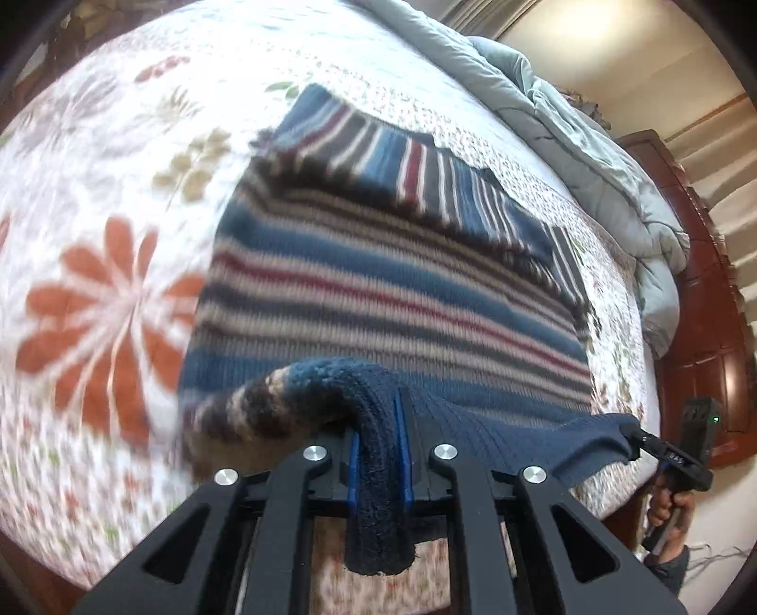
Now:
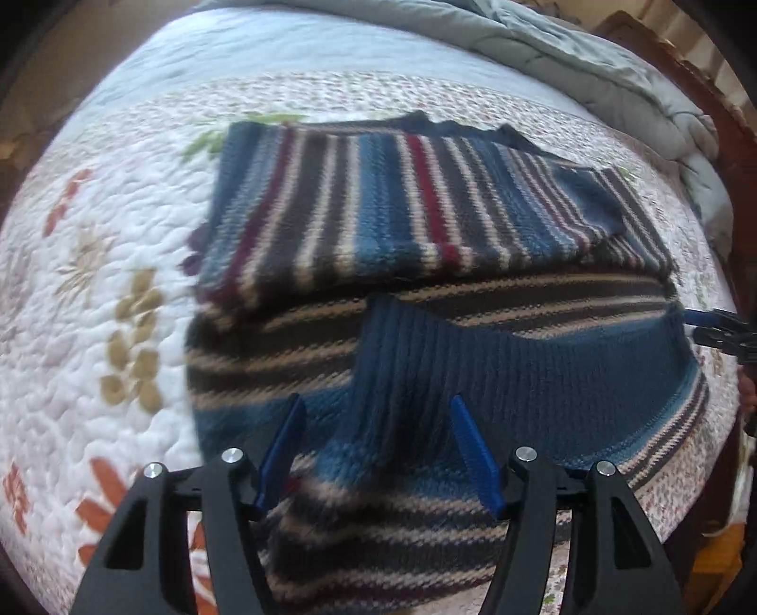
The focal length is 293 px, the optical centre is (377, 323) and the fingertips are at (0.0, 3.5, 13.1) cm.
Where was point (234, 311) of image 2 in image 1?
[284, 168]
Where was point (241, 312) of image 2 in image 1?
[287, 171]
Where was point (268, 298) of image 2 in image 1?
[305, 172]
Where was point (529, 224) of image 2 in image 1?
[470, 214]
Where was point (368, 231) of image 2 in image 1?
[371, 169]
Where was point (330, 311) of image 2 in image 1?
[332, 201]
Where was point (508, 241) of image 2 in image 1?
[452, 214]
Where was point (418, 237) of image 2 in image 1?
[397, 184]
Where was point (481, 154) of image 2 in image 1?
[457, 170]
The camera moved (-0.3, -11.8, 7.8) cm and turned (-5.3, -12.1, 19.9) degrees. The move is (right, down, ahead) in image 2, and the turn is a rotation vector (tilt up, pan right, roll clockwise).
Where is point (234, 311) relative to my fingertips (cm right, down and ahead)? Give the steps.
Match in image 1: (284, 168)
Lens distortion: too large to triangulate
Depth ≈ 14.0 cm
Right of the camera ≈ -7.5 cm
Down from the camera ≈ -0.6 cm
From the fingertips = (right, down, depth) - fingertips = (-7.5, -0.6, 14.0) - (0.0, 3.5, 13.1) = (-7.5, -4.1, 0.9) cm
Between the fingers? no
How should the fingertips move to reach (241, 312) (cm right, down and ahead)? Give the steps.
Match in image 1: (287, 171)
Lens distortion: too large to triangulate
Depth ≈ 14.2 cm
Right of the camera ≈ -7.1 cm
Down from the camera ≈ -0.6 cm
From the fingertips = (right, down, depth) - fingertips = (-7.1, -0.6, 14.2) - (0.0, 3.5, 13.1) = (-7.1, -4.1, 1.1) cm
Between the fingers? no
